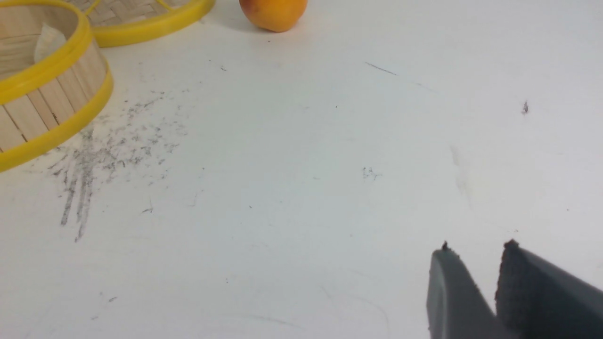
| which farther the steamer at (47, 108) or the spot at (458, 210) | the steamer at (47, 108) |
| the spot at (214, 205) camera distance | 12 in |
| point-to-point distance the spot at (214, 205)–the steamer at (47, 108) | 7 in |
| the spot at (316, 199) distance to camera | 12 in |
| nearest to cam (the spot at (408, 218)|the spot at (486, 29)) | the spot at (408, 218) |
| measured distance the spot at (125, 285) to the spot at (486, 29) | 16 in |
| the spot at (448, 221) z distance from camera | 11 in |
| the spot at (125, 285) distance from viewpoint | 10 in |
